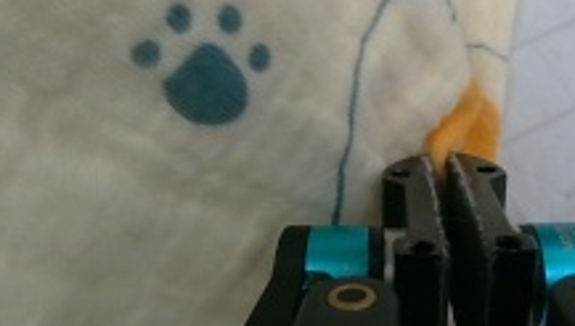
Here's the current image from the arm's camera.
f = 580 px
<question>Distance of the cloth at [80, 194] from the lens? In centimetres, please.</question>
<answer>10.8 centimetres</answer>
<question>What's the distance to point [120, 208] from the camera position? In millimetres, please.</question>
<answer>106 millimetres</answer>
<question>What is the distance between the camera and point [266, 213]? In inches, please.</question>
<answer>4.1 inches</answer>
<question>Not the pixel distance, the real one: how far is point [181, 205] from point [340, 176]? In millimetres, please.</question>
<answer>29 millimetres</answer>
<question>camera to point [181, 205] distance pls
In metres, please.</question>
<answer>0.106 metres</answer>
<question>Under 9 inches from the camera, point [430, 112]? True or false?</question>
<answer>true</answer>
